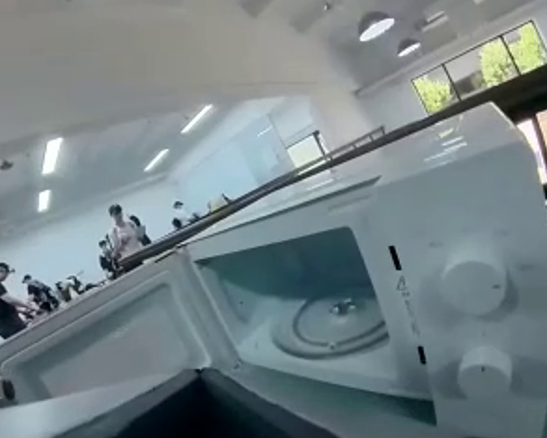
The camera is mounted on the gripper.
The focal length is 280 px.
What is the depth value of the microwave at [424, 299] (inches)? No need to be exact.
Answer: The microwave at [424, 299] sits about 8 inches away.
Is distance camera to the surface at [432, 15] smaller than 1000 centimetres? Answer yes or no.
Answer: yes
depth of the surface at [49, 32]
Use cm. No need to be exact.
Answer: 170 centimetres or so.
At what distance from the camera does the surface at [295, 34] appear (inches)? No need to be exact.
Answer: That's 186 inches.
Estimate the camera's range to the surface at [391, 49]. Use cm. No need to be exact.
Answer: That's 502 centimetres.
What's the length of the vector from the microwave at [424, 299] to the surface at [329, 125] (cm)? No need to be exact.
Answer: That's roughly 516 centimetres.
